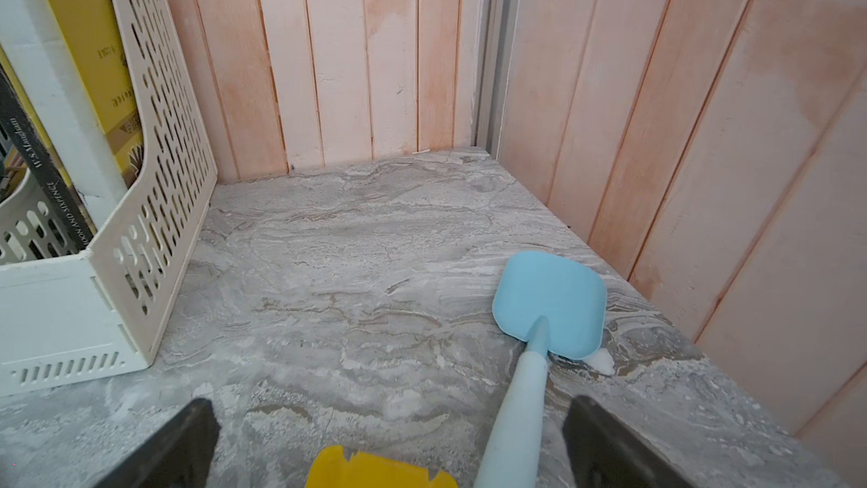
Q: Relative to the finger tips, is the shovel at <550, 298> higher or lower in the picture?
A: higher
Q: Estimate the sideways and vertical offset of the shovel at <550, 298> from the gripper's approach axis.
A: 115 millimetres right, then 90 millimetres down
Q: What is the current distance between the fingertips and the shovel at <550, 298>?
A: 216 millimetres
